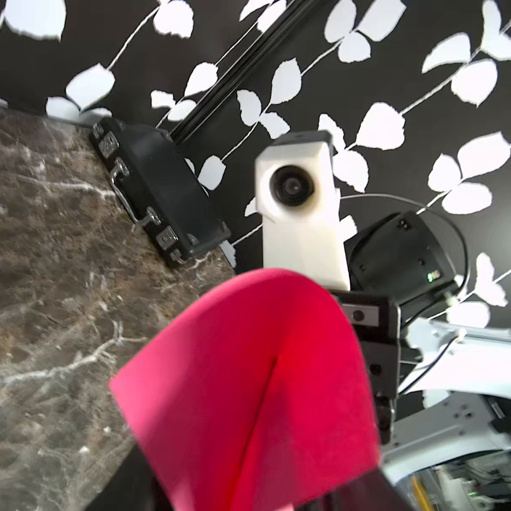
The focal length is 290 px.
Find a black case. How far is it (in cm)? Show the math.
Position in the image: (153, 182)
Endpoints: (113, 118), (199, 254)
Size in the image = √((199 − 113)² + (254 − 118)²) = 161 px
True size ≈ 28.6 cm
Distance from the camera = focal length × true size ÷ size in the image = 290 × 28.6 ÷ 161 = 51.5 cm
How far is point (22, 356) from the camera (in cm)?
29.0
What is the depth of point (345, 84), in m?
0.668
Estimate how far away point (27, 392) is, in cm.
27.8
